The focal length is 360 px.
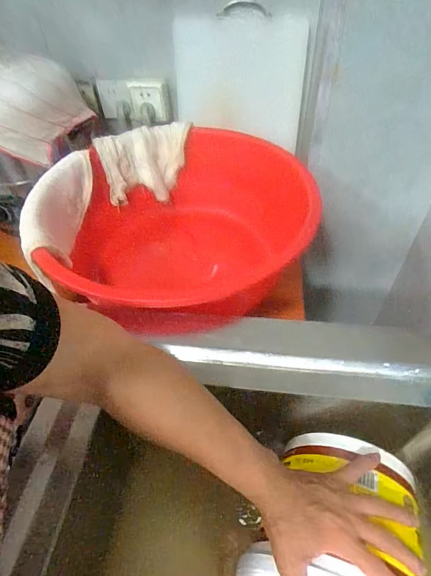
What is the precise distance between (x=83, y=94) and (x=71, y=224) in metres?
0.28

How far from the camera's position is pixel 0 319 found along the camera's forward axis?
9.19 inches

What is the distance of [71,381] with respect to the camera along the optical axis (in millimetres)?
298

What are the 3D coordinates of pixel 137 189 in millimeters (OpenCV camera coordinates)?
(-156, -195, 710)

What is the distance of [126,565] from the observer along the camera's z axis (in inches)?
17.52

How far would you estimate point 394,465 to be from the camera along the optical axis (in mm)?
423

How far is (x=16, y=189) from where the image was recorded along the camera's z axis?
25.72 inches

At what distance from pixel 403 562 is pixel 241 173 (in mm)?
634

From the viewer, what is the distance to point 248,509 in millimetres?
478

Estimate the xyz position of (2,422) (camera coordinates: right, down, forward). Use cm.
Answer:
(-15.9, 10.0, 26.6)

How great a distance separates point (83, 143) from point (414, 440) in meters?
0.69

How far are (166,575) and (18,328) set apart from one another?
0.39 m

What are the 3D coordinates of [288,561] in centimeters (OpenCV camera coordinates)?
(6.6, 24.8, 32.5)

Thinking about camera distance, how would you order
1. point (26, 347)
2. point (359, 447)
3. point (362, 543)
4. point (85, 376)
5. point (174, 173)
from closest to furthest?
point (26, 347) < point (85, 376) < point (362, 543) < point (359, 447) < point (174, 173)

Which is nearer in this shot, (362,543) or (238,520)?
(362,543)

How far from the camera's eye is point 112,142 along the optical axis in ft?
2.10

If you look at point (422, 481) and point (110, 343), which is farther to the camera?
point (422, 481)

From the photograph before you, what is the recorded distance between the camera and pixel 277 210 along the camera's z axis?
76.7cm

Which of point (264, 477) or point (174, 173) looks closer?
point (264, 477)

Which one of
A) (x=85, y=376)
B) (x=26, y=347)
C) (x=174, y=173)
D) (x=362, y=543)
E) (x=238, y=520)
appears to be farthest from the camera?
(x=174, y=173)

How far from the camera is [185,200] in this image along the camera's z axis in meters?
0.74

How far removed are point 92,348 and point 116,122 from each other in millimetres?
613

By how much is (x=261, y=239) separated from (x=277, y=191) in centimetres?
12.2
